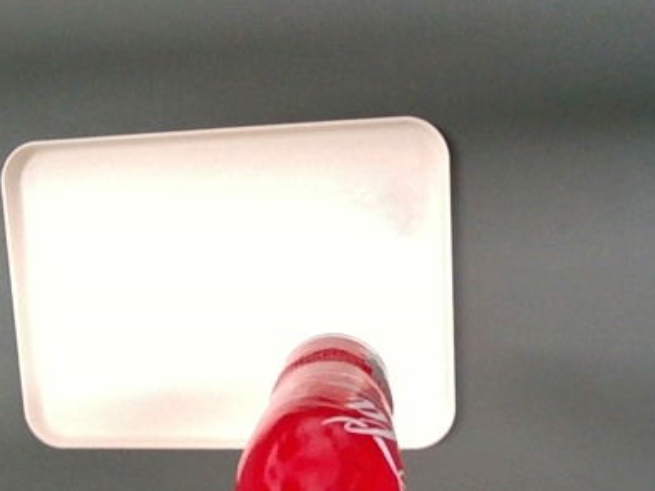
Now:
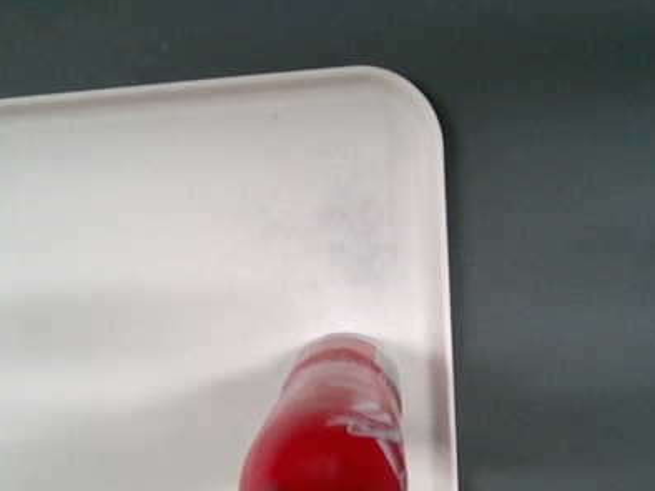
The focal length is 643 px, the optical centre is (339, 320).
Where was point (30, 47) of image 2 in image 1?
[229, 102]
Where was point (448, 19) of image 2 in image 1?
[453, 93]
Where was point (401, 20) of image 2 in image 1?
[428, 93]
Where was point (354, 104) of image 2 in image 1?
[402, 136]
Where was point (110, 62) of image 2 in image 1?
[271, 111]
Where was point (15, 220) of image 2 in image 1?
[212, 194]
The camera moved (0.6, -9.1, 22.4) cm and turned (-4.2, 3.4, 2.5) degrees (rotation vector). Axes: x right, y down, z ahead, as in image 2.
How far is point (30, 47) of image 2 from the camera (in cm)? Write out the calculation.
In image 1: (229, 102)
Lens distortion: small
Corrected for the turn = (229, 102) rotated by (4.2, -3.4, -2.5) degrees = (175, 51)
Parallax in x = 175 - 30 = 145 px
Pixels from centre = 175 - 339 = -164 px
Depth = (focal length * move right - pixels from centre * move ahead) / parallax = (643 * 0.6 - (-164) * 22.4) / 145 = (385.8 - (-3673.6)) / 145 = 4059.4 / 145 = 28.0 cm
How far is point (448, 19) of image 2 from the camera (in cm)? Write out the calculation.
In image 1: (453, 93)
Lens distortion: small
Corrected for the turn = (453, 93) rotated by (4.2, -3.4, -2.5) degrees = (406, 37)
Parallax in x = 406 - 448 = -42 px
Pixels from centre = 406 - 339 = 67 px
Depth = (focal length * move right - pixels from centre * move ahead) / parallax = (643 * 0.6 - 67 * 22.4) / (-42) = (385.8 - 1500.8) / (-42) = -1115 / (-42) = 26.5 cm
